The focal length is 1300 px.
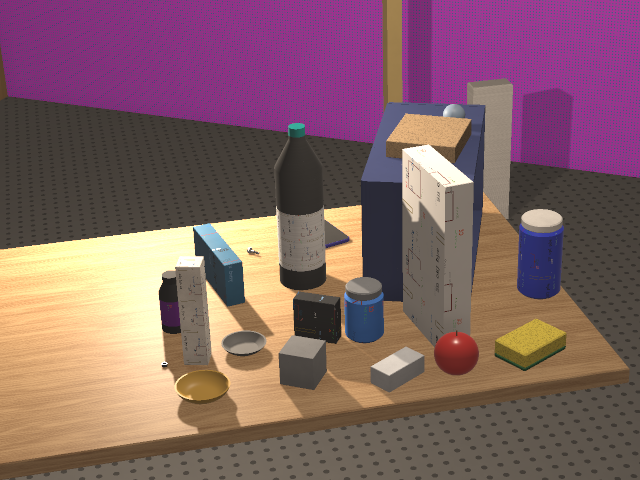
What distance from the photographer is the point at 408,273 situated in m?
2.281

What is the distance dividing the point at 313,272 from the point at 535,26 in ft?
8.433

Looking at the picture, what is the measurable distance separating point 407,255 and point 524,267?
0.232 meters

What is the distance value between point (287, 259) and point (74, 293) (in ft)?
1.340

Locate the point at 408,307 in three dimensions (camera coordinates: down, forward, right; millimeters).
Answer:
(120, 2312, 158)

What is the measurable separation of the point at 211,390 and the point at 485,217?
817 millimetres

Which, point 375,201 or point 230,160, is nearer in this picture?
point 375,201

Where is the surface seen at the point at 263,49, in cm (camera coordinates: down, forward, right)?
(-76.3, 519.9, -22.6)

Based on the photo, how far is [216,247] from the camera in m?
2.406

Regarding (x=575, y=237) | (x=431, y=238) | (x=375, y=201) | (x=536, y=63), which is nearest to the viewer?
(x=431, y=238)

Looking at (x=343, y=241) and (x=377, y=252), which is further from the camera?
(x=343, y=241)

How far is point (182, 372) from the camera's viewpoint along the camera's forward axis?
218.2 cm

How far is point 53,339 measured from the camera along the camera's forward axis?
7.523 feet

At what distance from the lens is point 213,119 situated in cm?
543.6

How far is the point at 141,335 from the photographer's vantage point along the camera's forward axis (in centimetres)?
229.6

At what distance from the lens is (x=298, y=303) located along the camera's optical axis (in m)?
2.237

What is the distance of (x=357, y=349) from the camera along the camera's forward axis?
2.230 meters
